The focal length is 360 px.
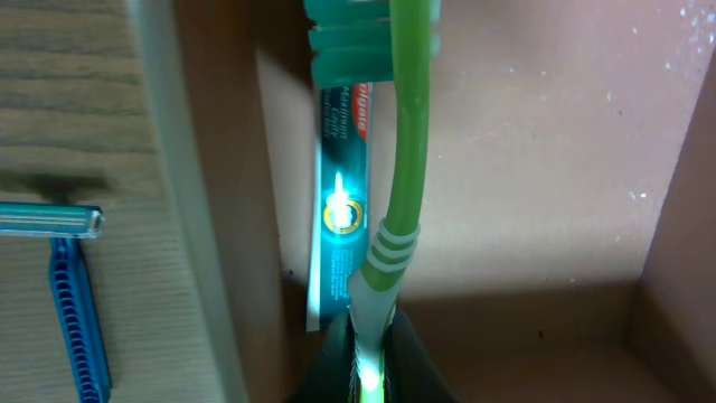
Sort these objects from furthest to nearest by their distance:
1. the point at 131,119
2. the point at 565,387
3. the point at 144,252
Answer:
the point at 565,387 > the point at 144,252 > the point at 131,119

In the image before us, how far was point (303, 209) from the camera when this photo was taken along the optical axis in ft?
0.510

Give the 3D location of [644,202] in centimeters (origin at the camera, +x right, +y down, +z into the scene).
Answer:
(13.7, 0.0, 17.3)

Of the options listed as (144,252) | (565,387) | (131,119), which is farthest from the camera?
(565,387)

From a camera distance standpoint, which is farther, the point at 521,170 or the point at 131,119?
the point at 521,170

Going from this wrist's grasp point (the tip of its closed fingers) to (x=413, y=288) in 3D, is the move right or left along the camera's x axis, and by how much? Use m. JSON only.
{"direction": "right", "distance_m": 0.026}

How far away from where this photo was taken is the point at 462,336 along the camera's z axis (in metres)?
0.193

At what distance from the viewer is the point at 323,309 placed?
15.6cm

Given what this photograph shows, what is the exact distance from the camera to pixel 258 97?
0.135m

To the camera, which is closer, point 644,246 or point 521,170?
point 521,170

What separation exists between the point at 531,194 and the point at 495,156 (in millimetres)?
28

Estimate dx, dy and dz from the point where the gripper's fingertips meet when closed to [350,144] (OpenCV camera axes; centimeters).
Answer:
(-0.3, -5.4, 3.2)

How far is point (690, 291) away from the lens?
6.49 inches

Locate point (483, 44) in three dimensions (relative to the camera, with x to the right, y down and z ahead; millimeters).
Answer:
(47, -60, 137)

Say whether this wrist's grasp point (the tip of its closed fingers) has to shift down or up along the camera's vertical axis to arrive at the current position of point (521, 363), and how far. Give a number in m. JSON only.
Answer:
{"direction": "down", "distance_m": 0.054}

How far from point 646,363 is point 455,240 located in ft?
0.423

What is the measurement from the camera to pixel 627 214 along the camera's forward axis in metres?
0.175

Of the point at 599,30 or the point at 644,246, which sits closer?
the point at 599,30

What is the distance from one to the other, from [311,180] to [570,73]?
0.113 meters

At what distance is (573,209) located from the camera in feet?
0.559

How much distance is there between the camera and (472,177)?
0.158 metres

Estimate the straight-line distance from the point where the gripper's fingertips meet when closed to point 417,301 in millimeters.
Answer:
92

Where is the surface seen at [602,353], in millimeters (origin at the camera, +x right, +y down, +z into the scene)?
(135, 84, 200)

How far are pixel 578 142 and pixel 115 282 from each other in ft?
0.706

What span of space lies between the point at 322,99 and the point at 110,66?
7.9cm

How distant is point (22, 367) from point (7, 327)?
0.97 inches

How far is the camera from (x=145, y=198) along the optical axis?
5.87 inches
